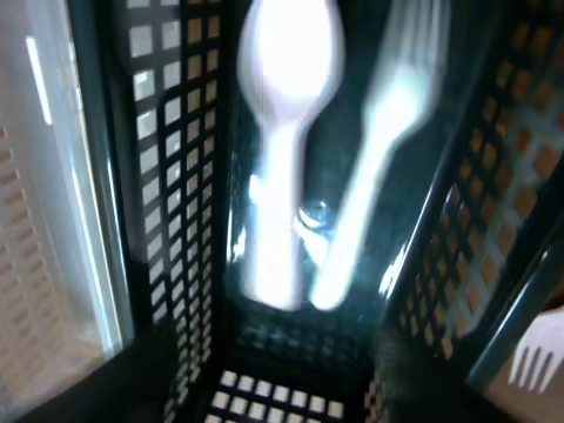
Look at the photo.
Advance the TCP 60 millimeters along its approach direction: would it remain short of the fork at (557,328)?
yes
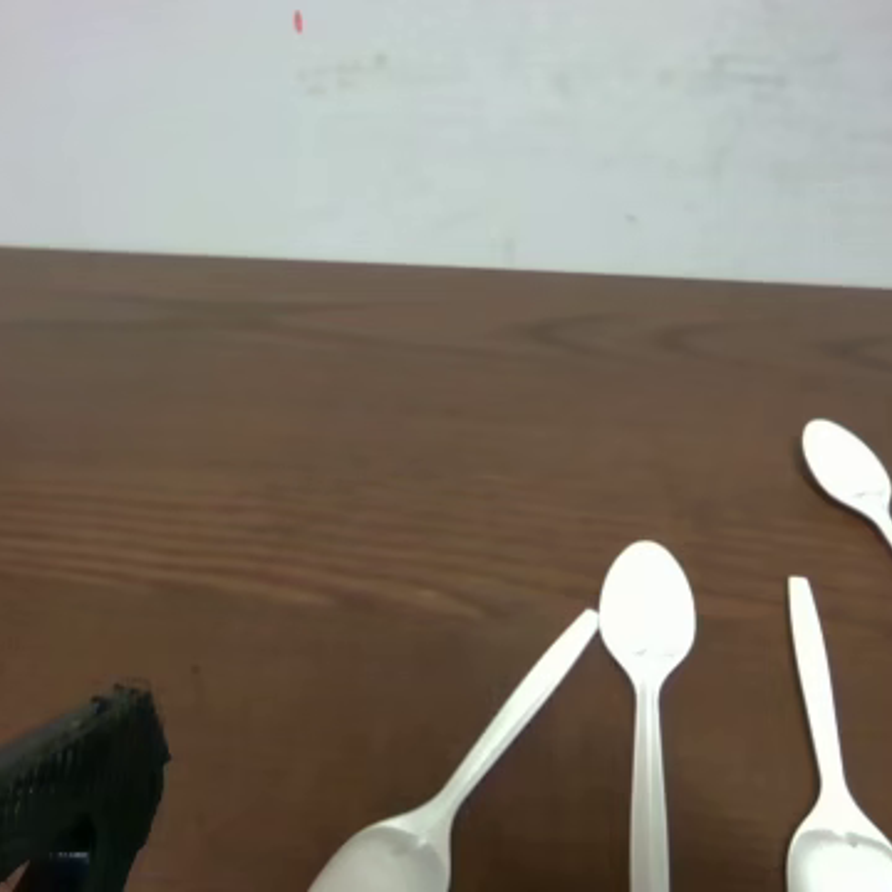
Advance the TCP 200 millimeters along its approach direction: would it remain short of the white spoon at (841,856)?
no
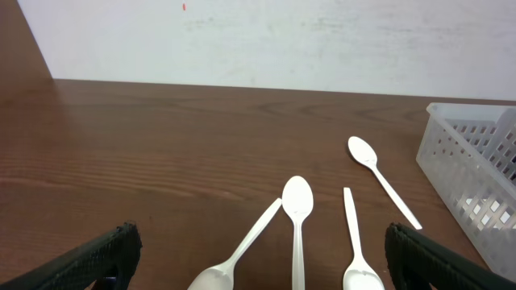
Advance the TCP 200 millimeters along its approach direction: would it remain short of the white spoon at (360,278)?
no
